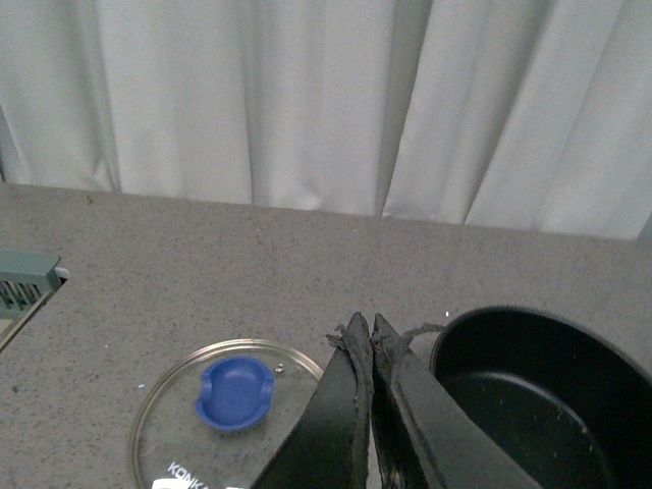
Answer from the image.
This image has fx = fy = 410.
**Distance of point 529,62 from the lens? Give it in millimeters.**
Approx. 467 mm

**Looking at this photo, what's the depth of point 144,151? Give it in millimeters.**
Approx. 573 mm

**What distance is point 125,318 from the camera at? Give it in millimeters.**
Approx. 420 mm

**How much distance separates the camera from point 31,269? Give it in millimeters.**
Approx. 471 mm

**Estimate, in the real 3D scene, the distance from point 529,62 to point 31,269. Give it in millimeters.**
Approx. 628 mm

